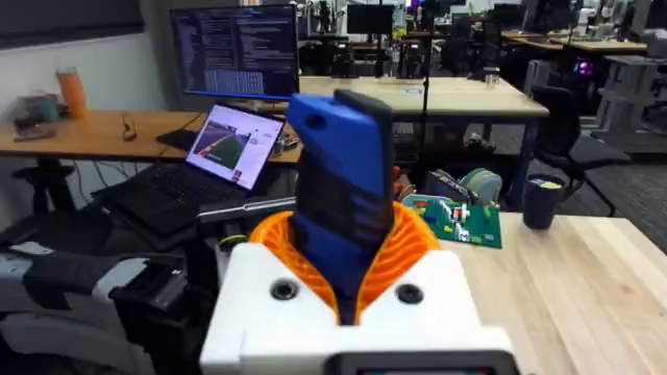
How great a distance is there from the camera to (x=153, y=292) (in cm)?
34.5

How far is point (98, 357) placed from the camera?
0.422 meters

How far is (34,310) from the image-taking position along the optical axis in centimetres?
40.8

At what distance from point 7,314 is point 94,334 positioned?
0.113m

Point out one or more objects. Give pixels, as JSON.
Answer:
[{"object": "screwdriver", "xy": [339, 198]}]

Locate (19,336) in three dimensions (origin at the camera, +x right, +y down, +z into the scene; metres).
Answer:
(-0.360, 0.175, 0.430)

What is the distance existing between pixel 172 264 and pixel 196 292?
5.6 cm

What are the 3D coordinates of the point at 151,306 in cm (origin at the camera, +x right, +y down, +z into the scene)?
(-16.3, 10.9, 33.2)

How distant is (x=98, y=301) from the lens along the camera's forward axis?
1.179 ft

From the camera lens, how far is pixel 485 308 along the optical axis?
0.591m

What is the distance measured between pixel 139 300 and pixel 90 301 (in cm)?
7.0

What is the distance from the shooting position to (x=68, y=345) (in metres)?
0.422

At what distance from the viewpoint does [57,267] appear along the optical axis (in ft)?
1.286

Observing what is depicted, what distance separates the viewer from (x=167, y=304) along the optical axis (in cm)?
33.3
